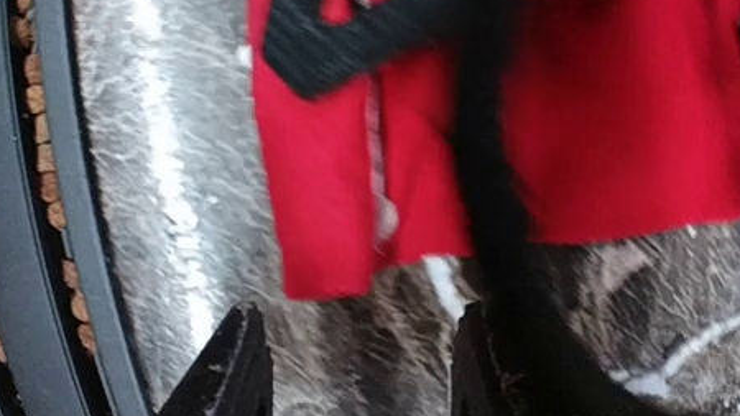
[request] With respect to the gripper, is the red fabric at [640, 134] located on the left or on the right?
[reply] right
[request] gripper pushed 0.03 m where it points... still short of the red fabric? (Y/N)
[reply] Y
